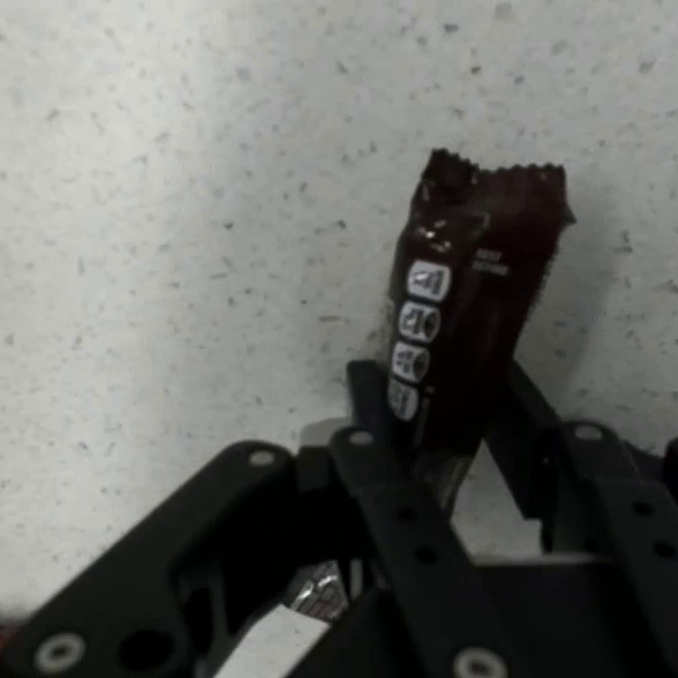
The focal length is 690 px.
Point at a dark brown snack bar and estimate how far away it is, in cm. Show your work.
Pixel: (492, 215)
Endpoints: (388, 290), (516, 343)
Span in pixels = √((516 − 388)² + (343 − 290)²) = 139 px
True span ≈ 2.7 cm
Depth = focal length × true span ÷ span in pixels = 690 × 2.7 ÷ 139 = 13.4 cm
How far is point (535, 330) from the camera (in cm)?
16.5
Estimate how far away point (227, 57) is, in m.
0.14
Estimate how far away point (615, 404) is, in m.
0.17
